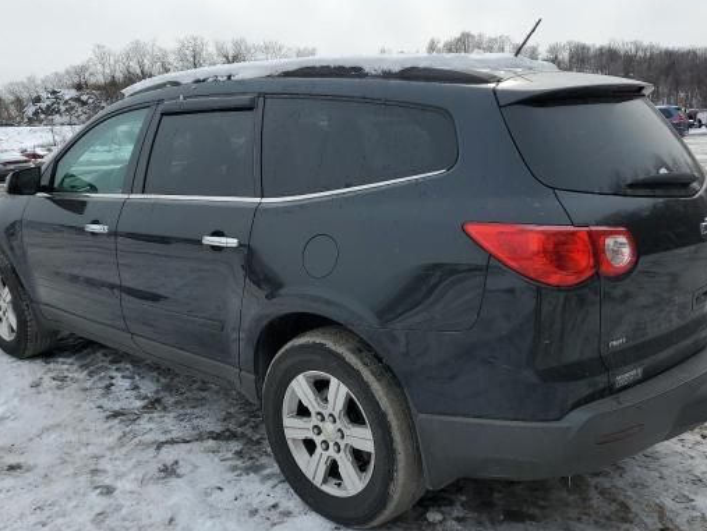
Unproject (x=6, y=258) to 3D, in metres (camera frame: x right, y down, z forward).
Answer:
(-2.37, -0.05, 4.59)

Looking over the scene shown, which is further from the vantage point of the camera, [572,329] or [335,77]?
[335,77]

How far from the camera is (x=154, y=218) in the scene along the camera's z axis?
3.34 meters

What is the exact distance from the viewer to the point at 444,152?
7.79 ft

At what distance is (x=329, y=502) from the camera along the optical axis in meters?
2.67

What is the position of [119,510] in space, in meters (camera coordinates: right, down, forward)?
(-0.98, 1.03, 2.81)

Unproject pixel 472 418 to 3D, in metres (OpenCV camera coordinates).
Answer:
(0.40, 0.52, 2.25)

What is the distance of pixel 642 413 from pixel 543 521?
713mm

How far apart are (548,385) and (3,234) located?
390 centimetres

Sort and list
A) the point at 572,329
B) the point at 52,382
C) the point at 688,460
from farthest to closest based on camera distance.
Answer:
the point at 52,382 → the point at 688,460 → the point at 572,329

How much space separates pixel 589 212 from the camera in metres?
2.16

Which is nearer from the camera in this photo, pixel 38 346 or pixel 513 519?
pixel 513 519

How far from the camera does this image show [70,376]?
4.31 m

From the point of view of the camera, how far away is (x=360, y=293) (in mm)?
2423

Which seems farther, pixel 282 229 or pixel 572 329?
pixel 282 229

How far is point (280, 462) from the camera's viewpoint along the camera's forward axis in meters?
2.84

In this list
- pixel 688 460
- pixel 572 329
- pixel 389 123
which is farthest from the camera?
pixel 688 460

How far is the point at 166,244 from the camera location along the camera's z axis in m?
3.23

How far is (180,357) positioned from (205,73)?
1.46m

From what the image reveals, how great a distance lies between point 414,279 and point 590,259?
570 mm

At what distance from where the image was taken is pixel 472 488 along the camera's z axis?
9.56 feet

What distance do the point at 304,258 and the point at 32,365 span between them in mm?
2865

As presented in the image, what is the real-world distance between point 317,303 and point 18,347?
2989mm
